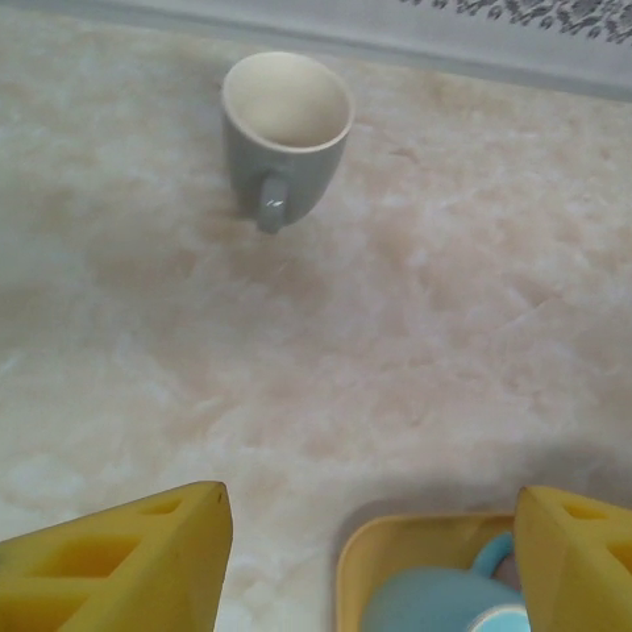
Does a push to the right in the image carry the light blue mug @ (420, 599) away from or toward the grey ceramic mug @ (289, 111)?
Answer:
Away from.
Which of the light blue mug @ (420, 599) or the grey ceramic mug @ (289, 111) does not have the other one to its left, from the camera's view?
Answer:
The grey ceramic mug.
